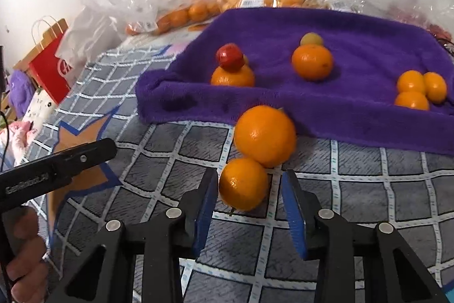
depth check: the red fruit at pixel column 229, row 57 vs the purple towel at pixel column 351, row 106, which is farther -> Farther: the red fruit
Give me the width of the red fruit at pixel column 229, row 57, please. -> Something like 2.1 cm.
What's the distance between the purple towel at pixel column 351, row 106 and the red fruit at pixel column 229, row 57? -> Around 10.1 cm, point to point.
